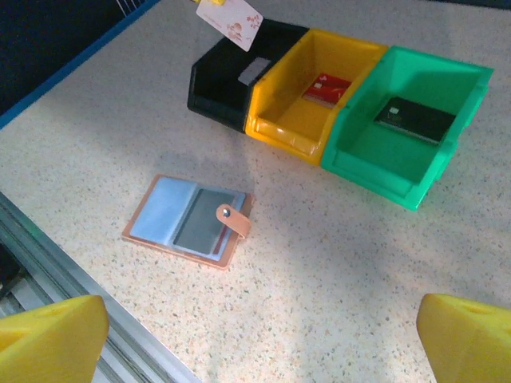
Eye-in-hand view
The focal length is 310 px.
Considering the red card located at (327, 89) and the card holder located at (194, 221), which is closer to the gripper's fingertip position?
The card holder
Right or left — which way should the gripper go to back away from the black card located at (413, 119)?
Left
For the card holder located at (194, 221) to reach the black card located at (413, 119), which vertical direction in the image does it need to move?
Up
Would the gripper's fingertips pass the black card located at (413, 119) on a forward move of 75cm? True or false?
True
